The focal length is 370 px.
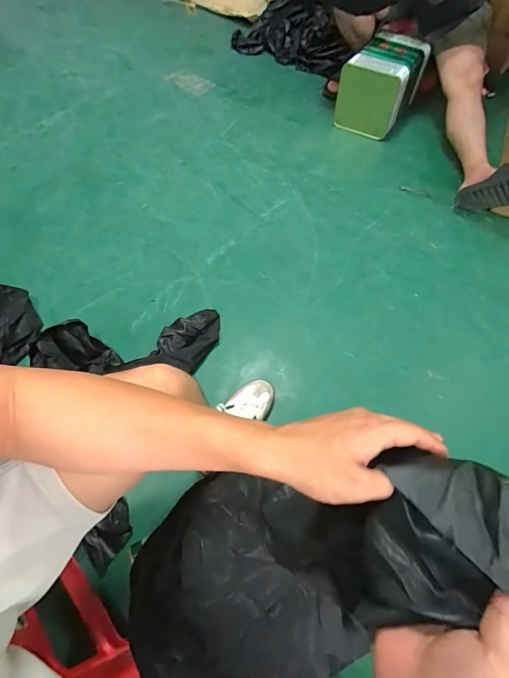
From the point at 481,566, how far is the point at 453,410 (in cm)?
73.9

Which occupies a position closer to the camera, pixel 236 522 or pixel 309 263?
pixel 236 522

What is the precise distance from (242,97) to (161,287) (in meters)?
1.076

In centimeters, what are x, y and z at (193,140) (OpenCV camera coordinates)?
(-25.2, -81.8, 150.8)

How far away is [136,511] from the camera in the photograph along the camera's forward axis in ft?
2.738

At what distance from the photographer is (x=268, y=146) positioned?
4.806ft

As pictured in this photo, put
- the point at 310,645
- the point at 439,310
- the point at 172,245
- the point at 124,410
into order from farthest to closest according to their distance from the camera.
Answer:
the point at 172,245 > the point at 439,310 > the point at 310,645 > the point at 124,410

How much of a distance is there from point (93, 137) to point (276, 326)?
3.658 feet

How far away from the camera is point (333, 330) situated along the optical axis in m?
1.037

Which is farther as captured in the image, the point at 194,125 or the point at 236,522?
the point at 194,125

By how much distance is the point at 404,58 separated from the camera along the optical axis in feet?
4.612

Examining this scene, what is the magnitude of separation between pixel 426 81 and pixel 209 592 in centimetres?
184.8

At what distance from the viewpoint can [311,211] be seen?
1.275m

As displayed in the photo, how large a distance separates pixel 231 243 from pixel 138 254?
11.70 inches

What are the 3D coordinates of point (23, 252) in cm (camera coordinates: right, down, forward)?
(-73.2, -27.3, 116.4)

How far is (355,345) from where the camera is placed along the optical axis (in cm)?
101.5

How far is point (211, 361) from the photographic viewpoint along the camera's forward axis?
3.206 feet

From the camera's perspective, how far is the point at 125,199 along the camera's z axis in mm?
1303

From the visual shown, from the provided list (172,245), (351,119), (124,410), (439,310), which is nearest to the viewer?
(124,410)

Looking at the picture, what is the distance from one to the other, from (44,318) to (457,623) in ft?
3.850

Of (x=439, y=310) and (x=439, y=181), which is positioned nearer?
(x=439, y=310)

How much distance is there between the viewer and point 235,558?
1.784 feet

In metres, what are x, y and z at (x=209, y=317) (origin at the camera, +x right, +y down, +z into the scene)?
(-0.128, -0.062, 1.043)
